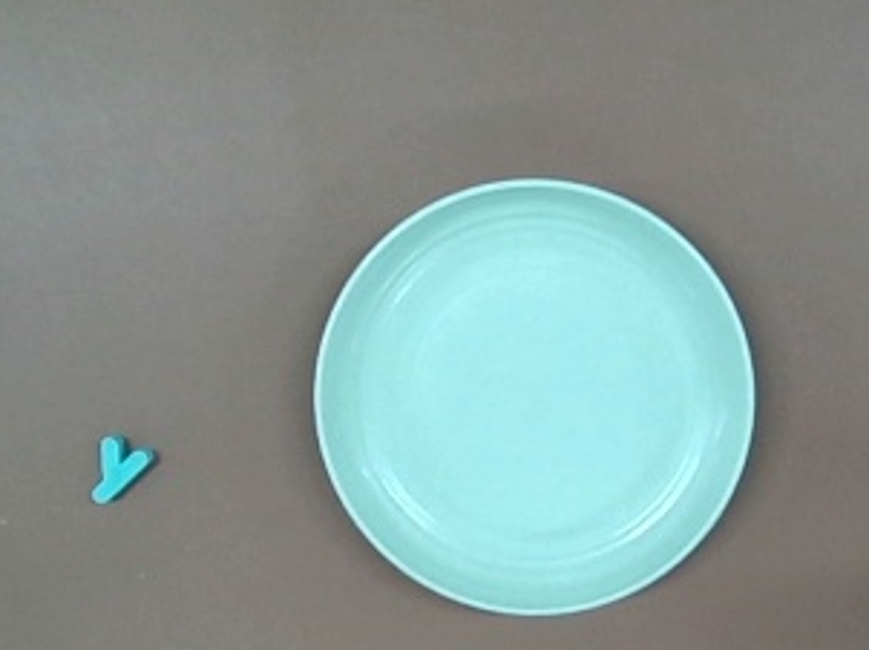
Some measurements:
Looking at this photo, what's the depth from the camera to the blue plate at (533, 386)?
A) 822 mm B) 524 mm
B
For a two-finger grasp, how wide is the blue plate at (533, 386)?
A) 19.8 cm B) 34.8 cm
A
